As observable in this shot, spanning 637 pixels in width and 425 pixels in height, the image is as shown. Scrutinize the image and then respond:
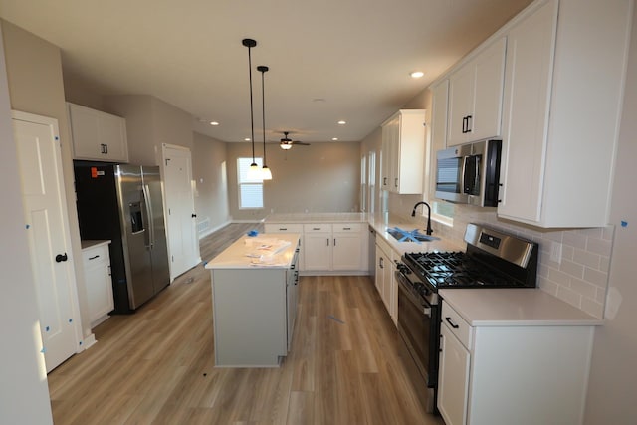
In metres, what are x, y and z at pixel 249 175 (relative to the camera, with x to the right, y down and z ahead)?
(-0.69, -0.37, 2.88)

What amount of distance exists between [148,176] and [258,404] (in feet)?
9.99

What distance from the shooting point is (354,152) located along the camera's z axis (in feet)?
30.8

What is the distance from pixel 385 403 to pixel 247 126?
18.7ft

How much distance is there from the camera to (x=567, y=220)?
140cm

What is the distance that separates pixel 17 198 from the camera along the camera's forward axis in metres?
1.12

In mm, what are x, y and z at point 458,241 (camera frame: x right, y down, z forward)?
(1406, 290, 2916)

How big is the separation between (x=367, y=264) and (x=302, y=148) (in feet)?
18.8

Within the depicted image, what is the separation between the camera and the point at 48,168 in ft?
7.98

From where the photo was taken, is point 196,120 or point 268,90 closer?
point 268,90

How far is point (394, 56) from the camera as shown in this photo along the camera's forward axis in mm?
2656

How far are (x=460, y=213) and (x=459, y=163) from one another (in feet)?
3.01

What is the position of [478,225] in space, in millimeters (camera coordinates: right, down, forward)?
(1304, 106, 2367)

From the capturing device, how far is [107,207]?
326 cm

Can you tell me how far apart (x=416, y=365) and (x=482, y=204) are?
126 centimetres

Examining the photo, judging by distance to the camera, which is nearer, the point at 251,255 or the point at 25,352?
the point at 25,352

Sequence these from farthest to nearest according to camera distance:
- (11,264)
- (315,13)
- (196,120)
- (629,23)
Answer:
(196,120) → (315,13) → (629,23) → (11,264)

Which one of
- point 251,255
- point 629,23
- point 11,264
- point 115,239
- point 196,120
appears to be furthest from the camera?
point 196,120

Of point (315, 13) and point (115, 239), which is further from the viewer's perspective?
point (115, 239)

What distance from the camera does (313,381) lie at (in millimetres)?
2311

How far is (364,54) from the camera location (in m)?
2.62

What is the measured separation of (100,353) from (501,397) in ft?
10.6

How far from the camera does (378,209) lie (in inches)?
259
